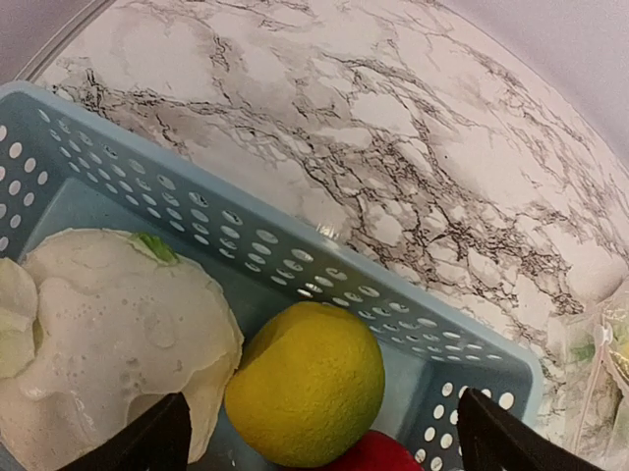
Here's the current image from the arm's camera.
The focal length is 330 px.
- Lateral shift needed to align the end effector with the lemon at [305, 392]?
- 0.7 centimeters to the left
- The lemon at [305, 392]: how far in front of the fingers, along the direction the hand points?
- 1.9 centimeters
